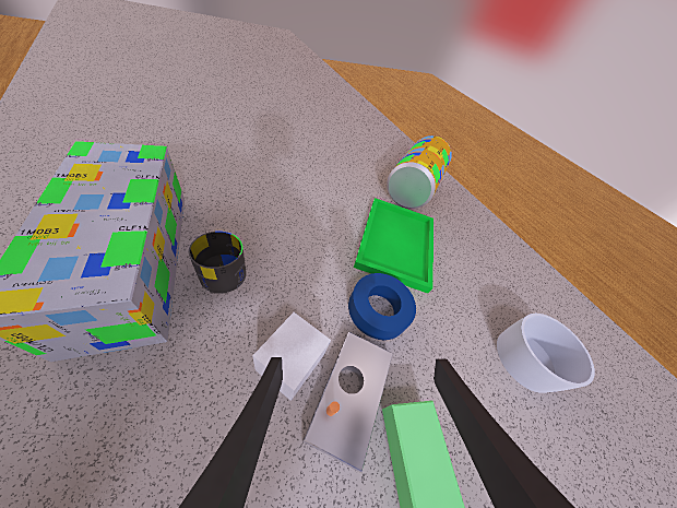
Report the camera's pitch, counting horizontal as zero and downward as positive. Approximately 48 deg.
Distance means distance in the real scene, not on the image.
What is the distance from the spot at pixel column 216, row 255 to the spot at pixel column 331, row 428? Approximately 0.175 m.
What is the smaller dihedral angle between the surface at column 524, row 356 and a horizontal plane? Approximately 89 deg.
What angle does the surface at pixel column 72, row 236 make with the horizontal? Approximately 0 deg.
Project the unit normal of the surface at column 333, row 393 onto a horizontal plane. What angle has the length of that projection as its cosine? Approximately 90 deg.
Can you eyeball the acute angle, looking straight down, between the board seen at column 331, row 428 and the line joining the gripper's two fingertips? Approximately 68 deg.
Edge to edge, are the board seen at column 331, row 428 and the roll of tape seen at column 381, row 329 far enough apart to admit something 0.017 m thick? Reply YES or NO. NO.
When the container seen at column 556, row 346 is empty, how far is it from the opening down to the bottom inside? Approximately 0.033 m.
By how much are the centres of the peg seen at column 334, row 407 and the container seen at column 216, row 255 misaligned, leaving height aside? Approximately 0.149 m.
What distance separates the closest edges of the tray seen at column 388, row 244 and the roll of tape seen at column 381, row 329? Approximately 0.010 m.
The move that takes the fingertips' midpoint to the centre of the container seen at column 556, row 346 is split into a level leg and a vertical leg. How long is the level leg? Approximately 0.198 m.
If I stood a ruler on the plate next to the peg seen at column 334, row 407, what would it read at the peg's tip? Approximately 0.015 m.
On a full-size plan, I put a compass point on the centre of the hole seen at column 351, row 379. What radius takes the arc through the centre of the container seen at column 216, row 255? Approximately 0.146 m.
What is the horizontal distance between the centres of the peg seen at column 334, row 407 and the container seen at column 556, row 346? Approximately 0.202 m.
